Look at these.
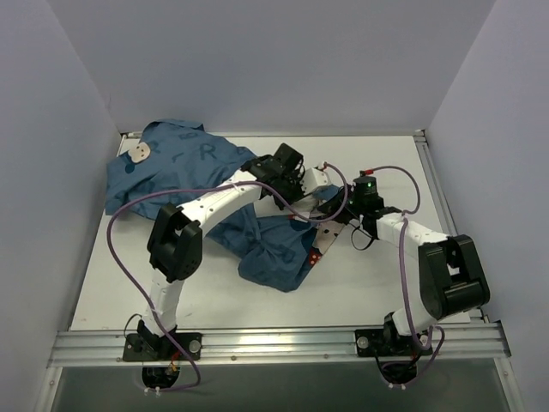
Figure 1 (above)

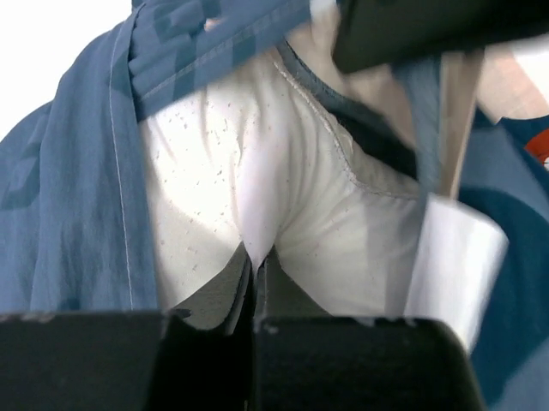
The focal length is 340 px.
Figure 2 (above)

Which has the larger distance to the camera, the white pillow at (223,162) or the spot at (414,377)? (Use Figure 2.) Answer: The white pillow at (223,162).
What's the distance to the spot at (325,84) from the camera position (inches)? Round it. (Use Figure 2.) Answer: Approximately 6 inches.
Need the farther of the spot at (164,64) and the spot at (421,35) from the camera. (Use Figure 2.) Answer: The spot at (164,64).
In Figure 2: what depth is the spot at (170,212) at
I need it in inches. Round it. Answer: Approximately 6 inches.
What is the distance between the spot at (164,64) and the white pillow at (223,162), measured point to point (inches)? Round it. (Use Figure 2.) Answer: Approximately 2 inches.
